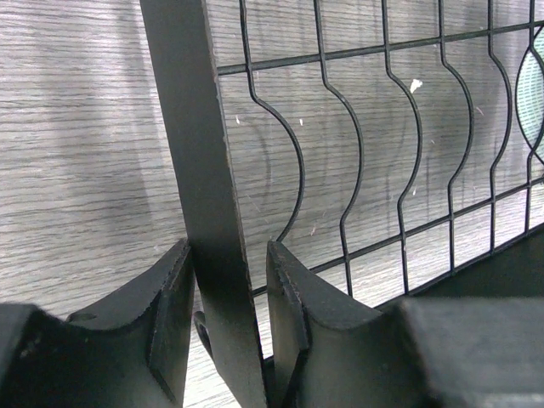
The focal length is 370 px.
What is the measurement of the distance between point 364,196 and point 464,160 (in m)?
0.089

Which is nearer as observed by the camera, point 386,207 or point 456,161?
point 386,207

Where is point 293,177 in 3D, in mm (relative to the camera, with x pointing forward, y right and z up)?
(185, 10, 13)

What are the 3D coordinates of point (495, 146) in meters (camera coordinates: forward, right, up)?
(0.272, 0.156, 0.040)

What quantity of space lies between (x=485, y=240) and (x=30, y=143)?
11.63 inches

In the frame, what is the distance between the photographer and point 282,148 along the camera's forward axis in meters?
0.179

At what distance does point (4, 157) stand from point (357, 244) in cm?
17.6

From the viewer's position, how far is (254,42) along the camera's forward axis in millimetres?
163

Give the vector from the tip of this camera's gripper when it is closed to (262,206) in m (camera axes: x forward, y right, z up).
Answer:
(0.030, 0.012, 0.017)

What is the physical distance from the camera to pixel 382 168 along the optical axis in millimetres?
217

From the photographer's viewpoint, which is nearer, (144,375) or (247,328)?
(144,375)

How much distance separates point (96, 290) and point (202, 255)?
0.049 metres

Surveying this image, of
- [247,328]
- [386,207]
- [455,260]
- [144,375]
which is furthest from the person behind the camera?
[455,260]

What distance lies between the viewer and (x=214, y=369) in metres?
0.177

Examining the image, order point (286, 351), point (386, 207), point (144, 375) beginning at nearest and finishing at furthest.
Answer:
point (144, 375), point (286, 351), point (386, 207)

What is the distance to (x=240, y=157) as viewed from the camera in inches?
6.61

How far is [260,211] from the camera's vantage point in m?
0.178

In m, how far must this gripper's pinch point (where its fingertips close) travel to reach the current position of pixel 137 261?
0.040

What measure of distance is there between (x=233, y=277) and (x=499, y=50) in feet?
0.811

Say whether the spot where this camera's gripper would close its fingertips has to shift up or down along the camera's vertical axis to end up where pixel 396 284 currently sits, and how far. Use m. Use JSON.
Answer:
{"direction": "down", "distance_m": 0.032}

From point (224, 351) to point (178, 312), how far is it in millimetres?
44

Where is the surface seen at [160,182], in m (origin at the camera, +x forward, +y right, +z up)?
(0.150, -0.047, 0.009)

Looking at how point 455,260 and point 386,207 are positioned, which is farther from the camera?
point 455,260

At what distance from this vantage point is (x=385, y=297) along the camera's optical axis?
0.772 ft

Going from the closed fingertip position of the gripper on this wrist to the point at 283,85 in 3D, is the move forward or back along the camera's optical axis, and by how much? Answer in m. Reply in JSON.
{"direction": "forward", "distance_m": 0.025}

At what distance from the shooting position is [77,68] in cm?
12.7

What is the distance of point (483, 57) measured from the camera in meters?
0.249
